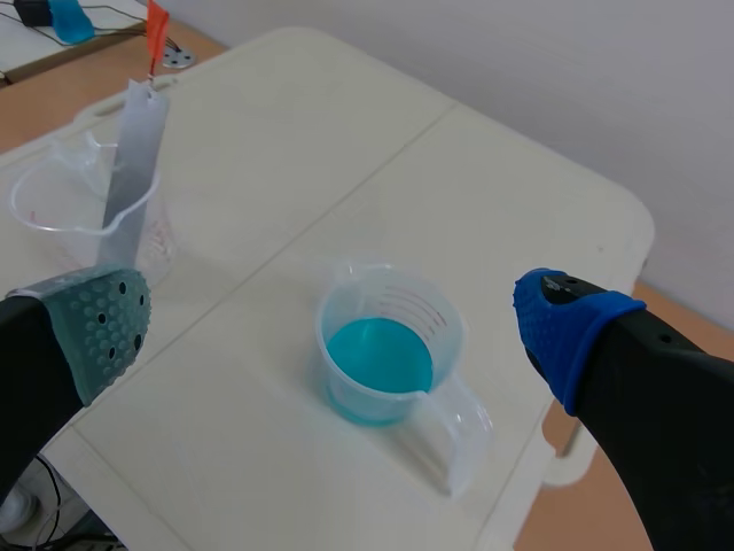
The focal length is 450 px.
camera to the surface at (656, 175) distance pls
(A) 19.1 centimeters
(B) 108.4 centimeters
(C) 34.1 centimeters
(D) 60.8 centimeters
D
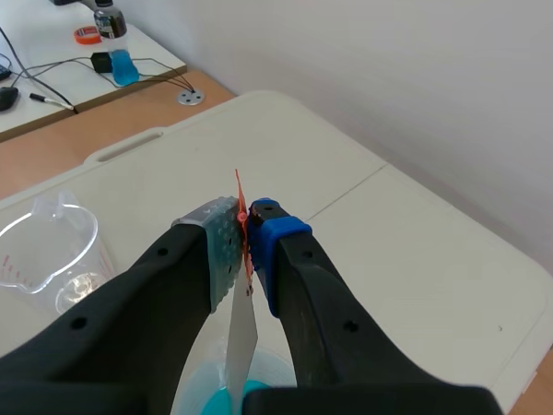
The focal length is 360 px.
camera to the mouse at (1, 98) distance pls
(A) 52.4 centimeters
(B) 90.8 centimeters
B
